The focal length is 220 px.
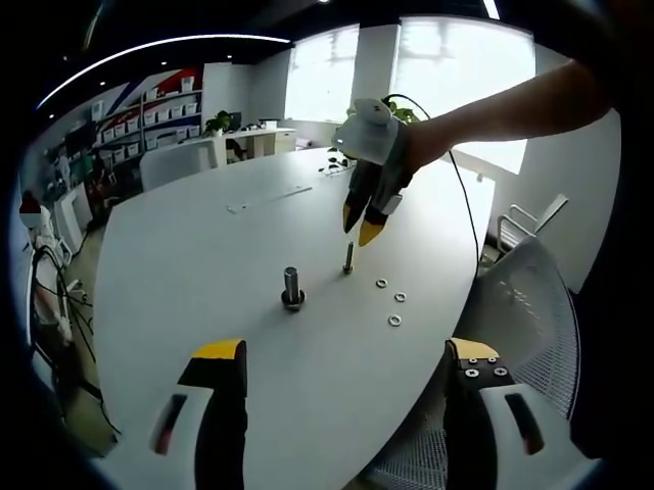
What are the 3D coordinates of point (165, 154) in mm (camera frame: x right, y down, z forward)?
(-887, -490, 765)

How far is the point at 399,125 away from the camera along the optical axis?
21.7cm

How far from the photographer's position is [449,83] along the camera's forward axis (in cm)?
176.6

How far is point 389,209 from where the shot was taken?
0.909 ft

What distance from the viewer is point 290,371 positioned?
0.225m

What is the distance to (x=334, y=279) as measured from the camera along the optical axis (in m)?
0.366

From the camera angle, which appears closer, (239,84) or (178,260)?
(178,260)

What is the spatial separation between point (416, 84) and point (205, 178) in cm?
270.7

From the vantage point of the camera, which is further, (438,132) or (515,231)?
(515,231)

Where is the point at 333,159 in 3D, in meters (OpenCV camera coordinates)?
(-0.019, -0.389, 0.876)

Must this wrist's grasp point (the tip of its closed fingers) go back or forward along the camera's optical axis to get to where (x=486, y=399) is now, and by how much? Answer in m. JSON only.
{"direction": "back", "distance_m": 0.066}

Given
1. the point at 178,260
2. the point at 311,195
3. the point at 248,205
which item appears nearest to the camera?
the point at 178,260

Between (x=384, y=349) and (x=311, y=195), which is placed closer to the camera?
(x=384, y=349)

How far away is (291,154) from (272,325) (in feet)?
3.925

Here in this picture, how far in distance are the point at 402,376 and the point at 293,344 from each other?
14.3cm

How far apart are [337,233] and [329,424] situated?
15.23 inches

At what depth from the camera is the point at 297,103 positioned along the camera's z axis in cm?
348.3

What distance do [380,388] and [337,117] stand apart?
3730 millimetres

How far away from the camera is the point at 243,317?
0.917 ft

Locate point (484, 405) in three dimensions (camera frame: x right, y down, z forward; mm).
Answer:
(51, 54, 47)

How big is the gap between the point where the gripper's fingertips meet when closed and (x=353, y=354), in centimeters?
15.6

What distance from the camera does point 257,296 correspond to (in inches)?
12.45

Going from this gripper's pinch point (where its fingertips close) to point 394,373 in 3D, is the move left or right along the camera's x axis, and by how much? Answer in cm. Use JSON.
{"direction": "right", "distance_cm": 6.7}

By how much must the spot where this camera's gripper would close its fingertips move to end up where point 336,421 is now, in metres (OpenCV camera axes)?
(-0.005, 0.124, 0.063)

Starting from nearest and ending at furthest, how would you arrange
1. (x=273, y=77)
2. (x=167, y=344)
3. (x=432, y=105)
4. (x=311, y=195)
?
1. (x=167, y=344)
2. (x=311, y=195)
3. (x=432, y=105)
4. (x=273, y=77)

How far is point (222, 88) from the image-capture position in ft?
11.149

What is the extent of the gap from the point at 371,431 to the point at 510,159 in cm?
270.3
